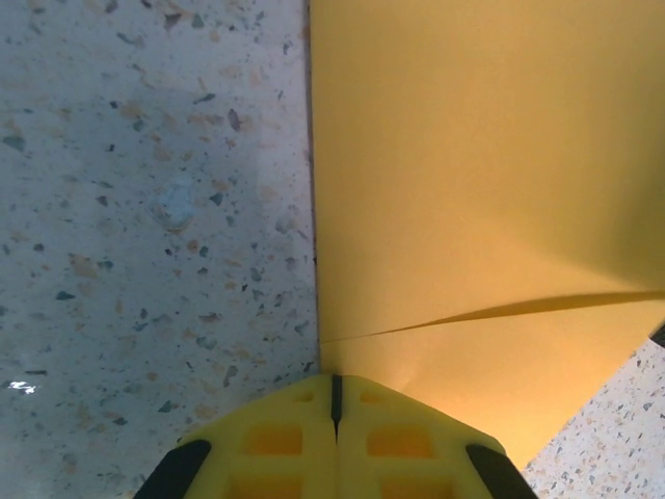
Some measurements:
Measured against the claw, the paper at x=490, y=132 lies right.
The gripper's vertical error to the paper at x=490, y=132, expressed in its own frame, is 0.06m up.
